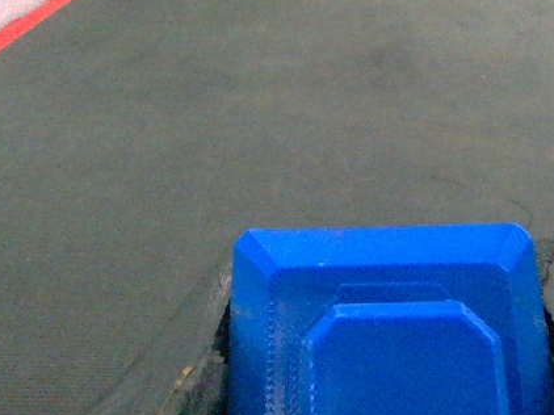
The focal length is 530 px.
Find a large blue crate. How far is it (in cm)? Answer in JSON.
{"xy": [385, 335], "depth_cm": 6.7}
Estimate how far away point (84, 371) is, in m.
0.318
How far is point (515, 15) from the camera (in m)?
0.928
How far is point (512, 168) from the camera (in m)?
0.513
